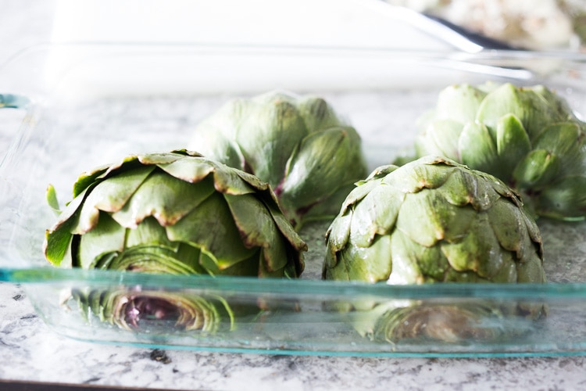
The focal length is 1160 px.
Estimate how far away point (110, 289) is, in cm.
43.8
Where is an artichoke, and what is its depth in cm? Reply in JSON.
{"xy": [170, 234], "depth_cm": 44.6}
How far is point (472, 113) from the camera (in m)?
0.557
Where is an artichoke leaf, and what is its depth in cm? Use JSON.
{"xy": [162, 200], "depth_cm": 45.0}
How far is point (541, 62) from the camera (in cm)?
63.0
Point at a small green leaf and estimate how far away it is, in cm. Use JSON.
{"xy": [510, 145], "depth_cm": 54.0}
